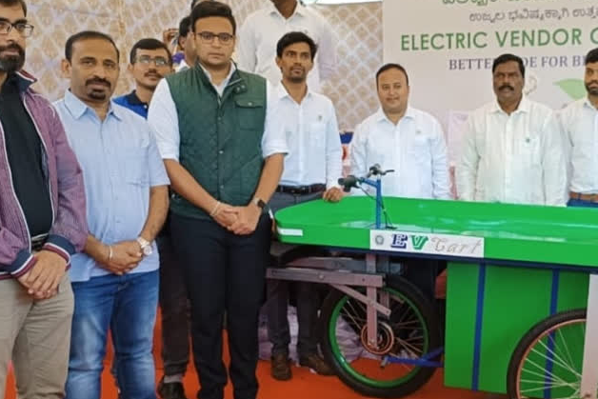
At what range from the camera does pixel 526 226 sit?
9.15 ft

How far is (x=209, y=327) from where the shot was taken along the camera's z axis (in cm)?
242

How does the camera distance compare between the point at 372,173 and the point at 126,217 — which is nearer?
the point at 126,217

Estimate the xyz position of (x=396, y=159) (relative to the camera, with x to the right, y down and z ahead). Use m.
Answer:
(0.51, -0.21, 3.31)

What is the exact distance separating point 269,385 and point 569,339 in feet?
4.52

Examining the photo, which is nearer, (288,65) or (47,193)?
(47,193)

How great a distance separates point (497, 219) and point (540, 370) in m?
0.73

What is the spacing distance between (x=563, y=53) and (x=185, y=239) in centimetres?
315

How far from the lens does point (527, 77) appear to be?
443 centimetres

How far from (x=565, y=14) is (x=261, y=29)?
6.74ft

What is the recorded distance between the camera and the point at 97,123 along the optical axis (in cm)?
206

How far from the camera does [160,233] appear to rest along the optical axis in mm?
2850

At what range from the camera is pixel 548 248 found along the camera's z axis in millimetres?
2216

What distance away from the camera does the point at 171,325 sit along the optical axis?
2.93 meters

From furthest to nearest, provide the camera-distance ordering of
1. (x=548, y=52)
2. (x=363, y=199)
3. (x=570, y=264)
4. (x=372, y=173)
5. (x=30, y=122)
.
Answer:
1. (x=548, y=52)
2. (x=363, y=199)
3. (x=372, y=173)
4. (x=570, y=264)
5. (x=30, y=122)

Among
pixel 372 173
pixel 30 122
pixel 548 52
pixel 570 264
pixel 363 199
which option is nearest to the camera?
pixel 30 122

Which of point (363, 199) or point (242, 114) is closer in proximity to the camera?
point (242, 114)

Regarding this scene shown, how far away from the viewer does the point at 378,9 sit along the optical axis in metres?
7.71

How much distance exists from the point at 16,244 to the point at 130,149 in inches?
20.6

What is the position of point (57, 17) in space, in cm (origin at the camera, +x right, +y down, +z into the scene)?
(-149, -112, 402)

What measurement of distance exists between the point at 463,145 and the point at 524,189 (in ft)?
1.31

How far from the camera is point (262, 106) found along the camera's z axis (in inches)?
95.4

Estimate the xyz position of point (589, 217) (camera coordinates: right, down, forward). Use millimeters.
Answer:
(1254, 78, 2734)
